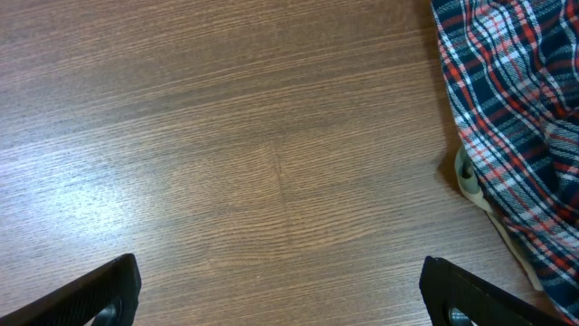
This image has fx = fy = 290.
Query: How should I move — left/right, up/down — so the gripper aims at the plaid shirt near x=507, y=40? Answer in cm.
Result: right: 19 cm, up: 6 cm
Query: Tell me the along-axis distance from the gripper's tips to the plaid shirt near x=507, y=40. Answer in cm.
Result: around 20 cm
